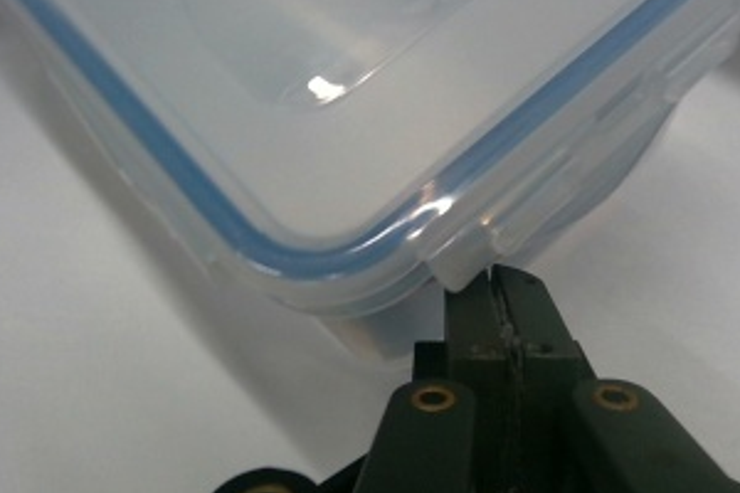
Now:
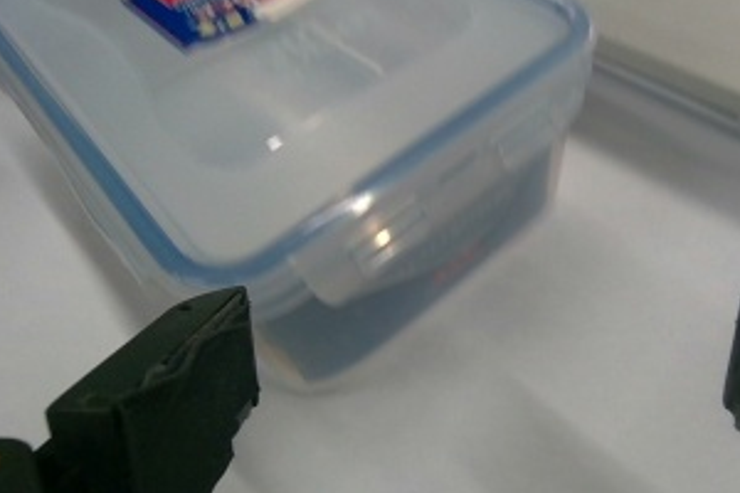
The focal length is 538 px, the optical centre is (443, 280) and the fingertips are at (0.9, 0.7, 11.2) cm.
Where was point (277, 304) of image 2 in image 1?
[386, 295]
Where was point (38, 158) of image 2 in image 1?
[29, 78]
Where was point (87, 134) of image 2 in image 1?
[106, 63]
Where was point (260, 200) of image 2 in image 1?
[347, 156]
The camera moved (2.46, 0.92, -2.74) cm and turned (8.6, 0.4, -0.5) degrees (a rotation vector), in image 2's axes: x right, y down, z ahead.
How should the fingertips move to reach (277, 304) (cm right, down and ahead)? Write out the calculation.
Match in image 1: (386, 295)
Lens distortion: small
With the camera's turn undone = (386, 295) rotated by (-8.6, -0.4, 0.5) degrees = (381, 376)
Shift in x = 381 - 277 = 104 px
Pixels from centre = 381 - 443 = -62 px
Depth = (focal length · move right - pixels from centre · move ahead) / shift = (538 · 2.46 - (-62) · (-2.74)) / 104 = (1323.48 - 169.88) / 104 = 1153.6 / 104 = 11.1 cm
Right of the camera = (x - centre x) · depth / focal length = (277 - 443) · 11.1 / 538 = -3.4 cm
Down from the camera = (y - centre y) · depth / focal length = (304 - 280) · 11.1 / 538 = 0.5 cm
Offset = (right, down, depth) - fingertips = (-3.4, 0.5, 11.1) - (0.9, 0.7, 11.2) = (-4.3, -0.2, -0.1) cm
Between the fingers? maybe
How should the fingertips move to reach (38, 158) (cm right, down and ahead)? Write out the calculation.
Match in image 1: (29, 78)
Lens distortion: small
With the camera's turn undone = (29, 78) rotated by (-8.6, -0.4, 0.5) degrees = (43, 162)
Shift in x = 43 - 38 = 5 px, too small to triangulate
Estimated depth ≈ 22.8 cm
Right of the camera ≈ -17.4 cm
Down from the camera ≈ -5.2 cm
Offset = (right, down, depth) - fingertips = (-17.4, -5.2, 22.8) - (0.9, 0.7, 11.2) = (-18.3, -5.9, 11.6) cm
Between the fingers? no
